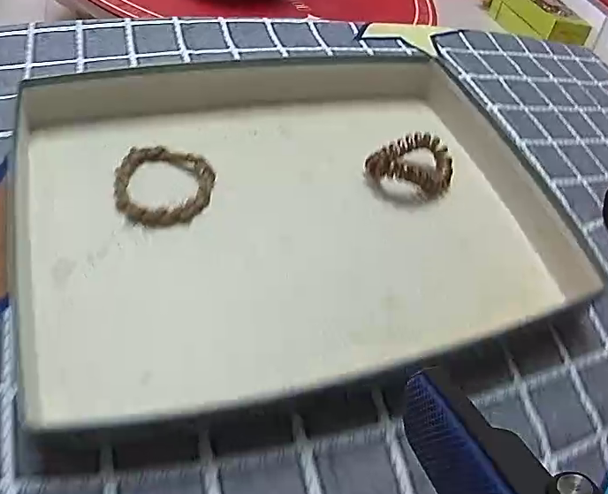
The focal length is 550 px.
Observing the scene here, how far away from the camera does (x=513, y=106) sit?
0.43m

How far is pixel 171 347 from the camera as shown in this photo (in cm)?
22.8

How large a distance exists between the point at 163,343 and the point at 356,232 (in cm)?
12.1

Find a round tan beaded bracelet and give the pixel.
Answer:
(165, 187)

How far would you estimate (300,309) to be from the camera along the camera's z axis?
255mm

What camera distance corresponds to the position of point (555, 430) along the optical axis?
0.24 metres

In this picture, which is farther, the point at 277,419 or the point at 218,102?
the point at 218,102

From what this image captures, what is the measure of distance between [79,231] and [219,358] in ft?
0.32

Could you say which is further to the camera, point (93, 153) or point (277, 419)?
point (93, 153)

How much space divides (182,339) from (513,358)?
6.60 inches

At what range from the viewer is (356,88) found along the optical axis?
1.219ft

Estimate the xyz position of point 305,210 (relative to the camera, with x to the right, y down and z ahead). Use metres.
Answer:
(0.001, -0.019, 0.296)

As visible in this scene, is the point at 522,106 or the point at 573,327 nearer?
the point at 573,327

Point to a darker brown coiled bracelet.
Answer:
(408, 170)

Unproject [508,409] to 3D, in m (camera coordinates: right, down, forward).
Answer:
(0.103, 0.078, 0.247)

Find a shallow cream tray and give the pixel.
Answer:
[256, 386]

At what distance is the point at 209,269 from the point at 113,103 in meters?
0.13

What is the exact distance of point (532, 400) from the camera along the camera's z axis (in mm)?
252

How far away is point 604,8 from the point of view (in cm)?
167.8

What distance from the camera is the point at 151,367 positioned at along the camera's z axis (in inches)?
8.67
